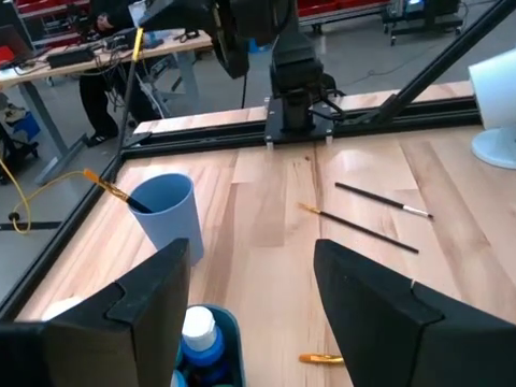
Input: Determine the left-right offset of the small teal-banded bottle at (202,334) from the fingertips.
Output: Left by 26 millimetres.
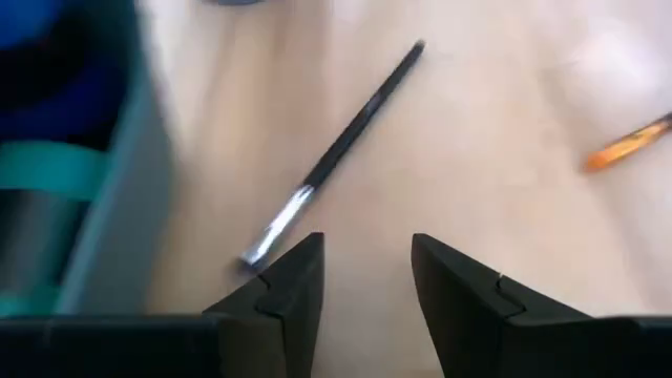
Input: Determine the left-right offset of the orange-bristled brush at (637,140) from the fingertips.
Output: Right by 112 millimetres.
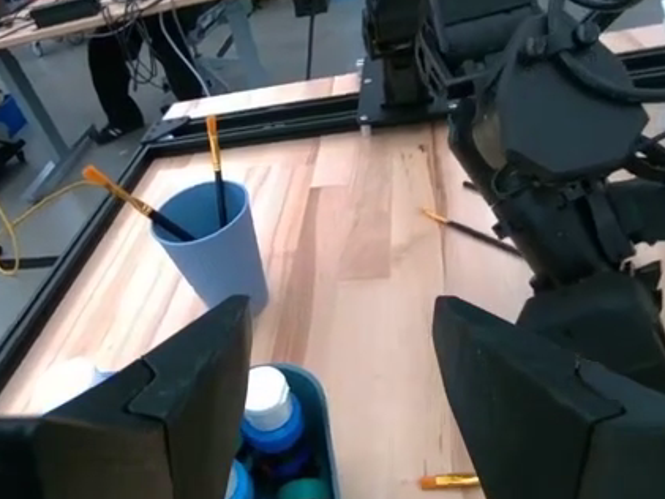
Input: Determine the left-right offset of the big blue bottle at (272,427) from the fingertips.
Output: Left by 25 millimetres.
